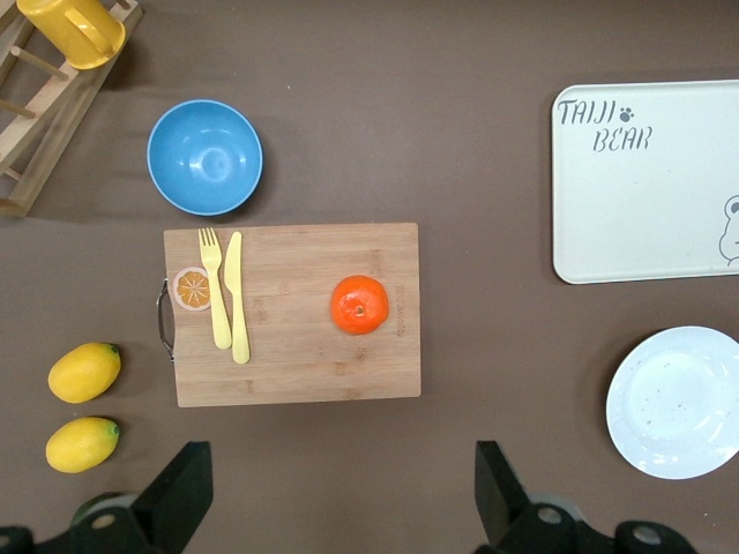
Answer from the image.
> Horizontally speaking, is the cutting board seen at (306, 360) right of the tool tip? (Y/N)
N
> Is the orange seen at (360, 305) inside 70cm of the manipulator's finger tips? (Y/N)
Y
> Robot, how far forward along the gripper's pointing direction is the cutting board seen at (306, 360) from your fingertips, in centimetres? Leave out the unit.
43.0
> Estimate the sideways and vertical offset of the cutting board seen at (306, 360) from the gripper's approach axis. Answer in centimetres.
left by 8.0 / down by 8.1
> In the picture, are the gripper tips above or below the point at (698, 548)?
above
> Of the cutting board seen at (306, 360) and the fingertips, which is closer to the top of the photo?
the cutting board seen at (306, 360)
